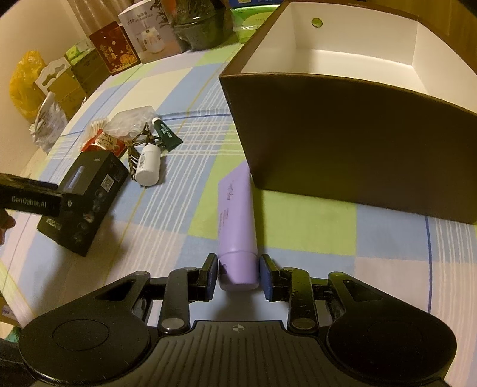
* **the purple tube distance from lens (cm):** 13.8
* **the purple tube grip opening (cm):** 2.5
